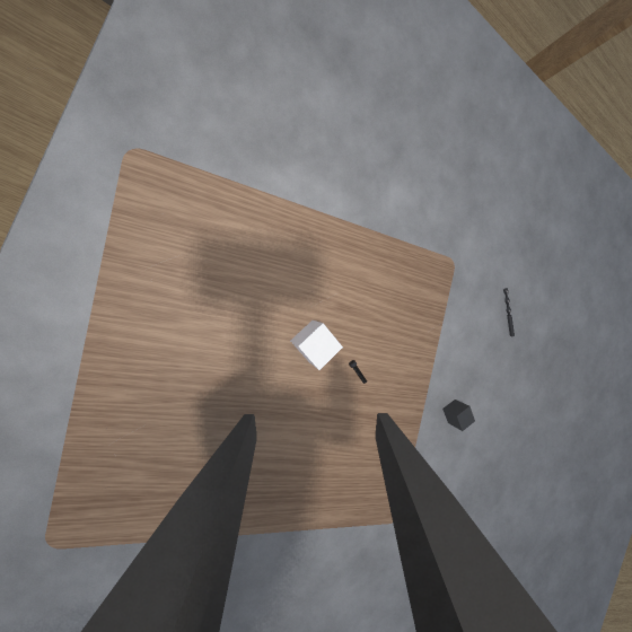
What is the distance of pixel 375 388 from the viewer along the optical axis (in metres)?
0.349

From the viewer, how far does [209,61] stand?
0.259 m

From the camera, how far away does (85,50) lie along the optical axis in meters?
0.900

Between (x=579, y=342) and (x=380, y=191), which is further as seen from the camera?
(x=579, y=342)

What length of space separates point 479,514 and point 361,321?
37.8cm

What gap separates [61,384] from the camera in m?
0.242

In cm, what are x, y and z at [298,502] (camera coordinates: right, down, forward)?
(-2.1, 22.1, 32.6)

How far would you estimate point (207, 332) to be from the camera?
0.277 meters

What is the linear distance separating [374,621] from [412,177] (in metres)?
0.595

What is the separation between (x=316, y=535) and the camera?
1.113ft

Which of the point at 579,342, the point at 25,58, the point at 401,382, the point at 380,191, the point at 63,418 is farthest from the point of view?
the point at 25,58

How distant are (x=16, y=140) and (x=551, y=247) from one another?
4.742 ft

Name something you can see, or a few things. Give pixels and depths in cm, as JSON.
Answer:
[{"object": "block", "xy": [458, 414], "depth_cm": 36.7}, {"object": "cube", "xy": [316, 344], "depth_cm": 28.0}, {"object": "bolt", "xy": [357, 370], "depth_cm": 33.0}]

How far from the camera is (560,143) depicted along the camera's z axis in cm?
42.5

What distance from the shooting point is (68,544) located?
25.3 centimetres

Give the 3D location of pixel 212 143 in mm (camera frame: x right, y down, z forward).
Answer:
(-99, -165, 265)

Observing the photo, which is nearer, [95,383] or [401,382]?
[95,383]

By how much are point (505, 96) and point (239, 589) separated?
0.707m
